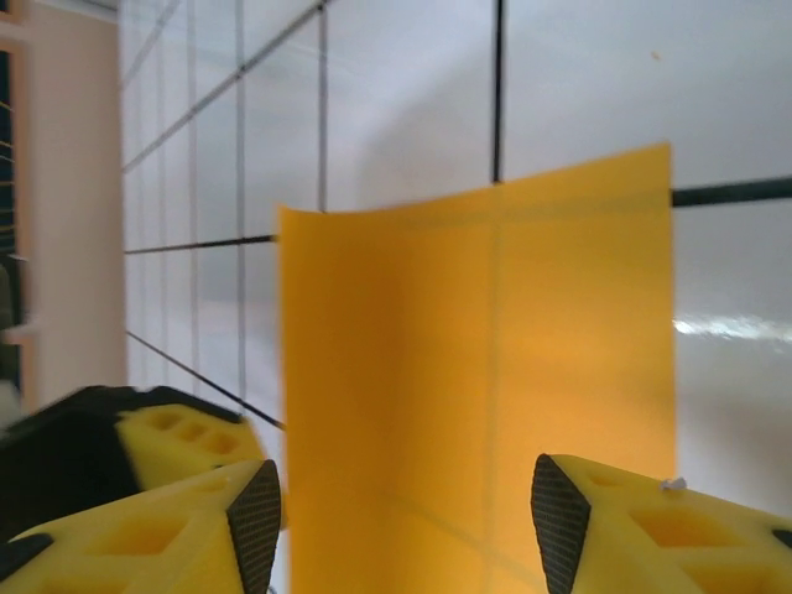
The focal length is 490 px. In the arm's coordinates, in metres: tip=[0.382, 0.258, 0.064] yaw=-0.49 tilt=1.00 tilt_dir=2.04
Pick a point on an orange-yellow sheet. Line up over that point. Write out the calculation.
Orange-yellow sheet: pixel (479, 331)
Where the gripper would land: (564, 439)
Error right in the image ≈ -0.027 m
Error up in the image ≈ 0.027 m
Image right, in the arm's axes = (cos(yaw), sin(yaw)) = (cos(-0.49), sin(-0.49)) = (0.882, -0.471)
Image up, in the arm's axes = (-sin(yaw), cos(yaw)) = (0.471, 0.882)
Move = error right × image right + error up × image up = -0.027 × (0.882, -0.471) + 0.027 × (0.471, 0.882) = (-0.011, 0.037) m
Target = tip + move = (0.382, 0.258) + (-0.011, 0.037) = (0.371, 0.295) m
Length of the move = √((-0.011)² + 0.037²) = 0.039 m
Lined up before the move (within 0.02 m)? 0.039 ≥ 0.02, so no
